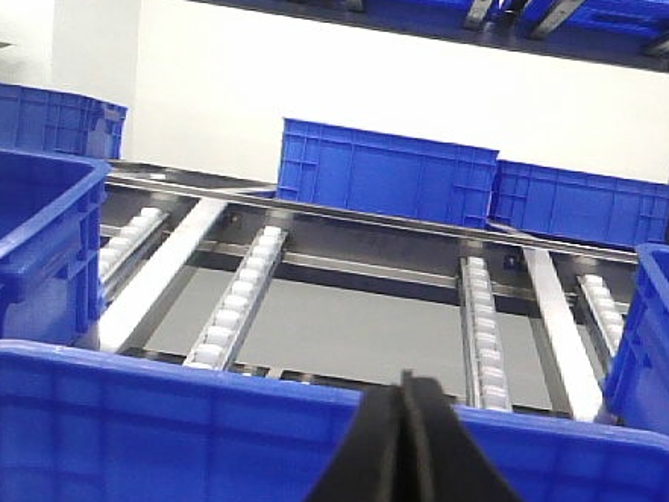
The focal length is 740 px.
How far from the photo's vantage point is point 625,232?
59.62 inches

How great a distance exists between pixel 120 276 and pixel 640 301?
1.857 feet

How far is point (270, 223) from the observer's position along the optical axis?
39.65 inches

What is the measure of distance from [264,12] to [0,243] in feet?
4.057

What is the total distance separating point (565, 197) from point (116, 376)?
4.088 ft

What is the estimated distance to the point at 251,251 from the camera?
3.118 feet

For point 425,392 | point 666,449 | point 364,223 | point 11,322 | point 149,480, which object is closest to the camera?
point 425,392

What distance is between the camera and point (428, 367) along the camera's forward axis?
0.804 m

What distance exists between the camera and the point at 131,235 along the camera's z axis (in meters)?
0.937

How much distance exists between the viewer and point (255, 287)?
2.810 ft

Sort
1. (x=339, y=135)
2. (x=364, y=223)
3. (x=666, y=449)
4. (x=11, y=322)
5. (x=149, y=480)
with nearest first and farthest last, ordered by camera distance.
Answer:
(x=666, y=449)
(x=149, y=480)
(x=11, y=322)
(x=364, y=223)
(x=339, y=135)

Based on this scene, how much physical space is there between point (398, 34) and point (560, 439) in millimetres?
1398

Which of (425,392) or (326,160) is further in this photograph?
(326,160)

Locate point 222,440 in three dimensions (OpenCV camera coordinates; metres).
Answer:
(-0.063, 0.108, 0.435)

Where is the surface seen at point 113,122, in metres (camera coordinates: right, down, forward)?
(-0.492, -0.289, 1.712)

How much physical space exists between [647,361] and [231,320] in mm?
404

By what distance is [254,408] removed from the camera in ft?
1.391

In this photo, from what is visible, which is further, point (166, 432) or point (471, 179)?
point (471, 179)

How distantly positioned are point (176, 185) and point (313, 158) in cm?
31.0

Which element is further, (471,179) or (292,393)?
(471,179)

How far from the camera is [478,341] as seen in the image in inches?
31.10

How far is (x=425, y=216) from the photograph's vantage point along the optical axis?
1292 millimetres

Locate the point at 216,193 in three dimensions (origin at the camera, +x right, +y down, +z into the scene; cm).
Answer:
(-16.1, -7.9, 103.3)
